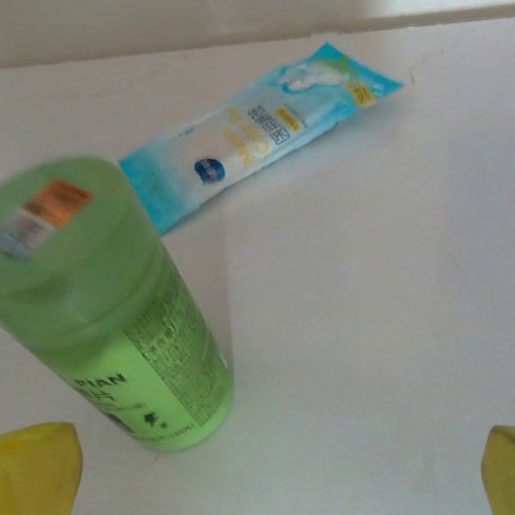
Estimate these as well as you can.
Reading the image from its top edge downward, does the blue-and-white packet at 178,171 come after the green cylinder at 60,255?
(1) yes
(2) no
Answer: 2
Swiping the green cylinder at 60,255 toward the gripper: right or left, from the camera's view?
(1) right
(2) left
Answer: 1
